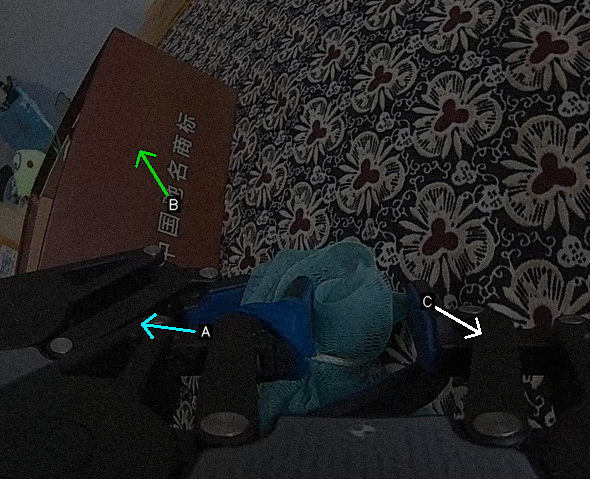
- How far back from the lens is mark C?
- 0.083 m
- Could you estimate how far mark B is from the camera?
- 0.282 m
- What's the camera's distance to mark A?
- 0.092 m
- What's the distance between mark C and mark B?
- 0.251 m
